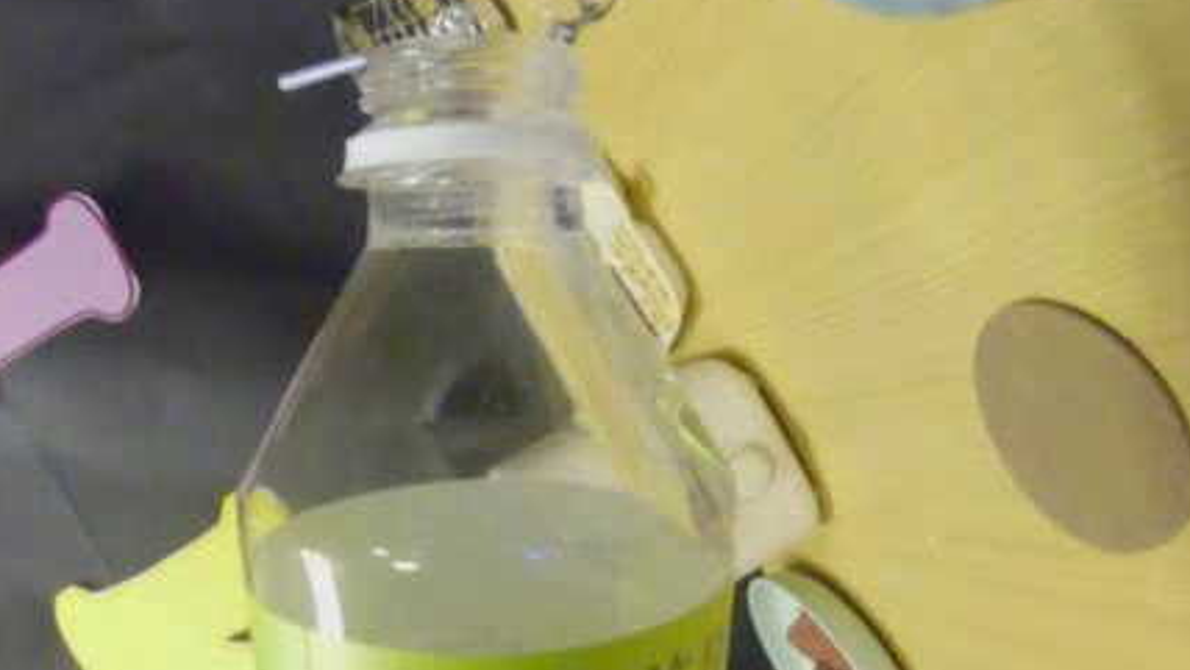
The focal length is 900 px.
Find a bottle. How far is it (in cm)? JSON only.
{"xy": [485, 590], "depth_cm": 8.6}
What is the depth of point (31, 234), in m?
0.770
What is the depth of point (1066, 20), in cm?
18.0
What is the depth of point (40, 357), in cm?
78.4
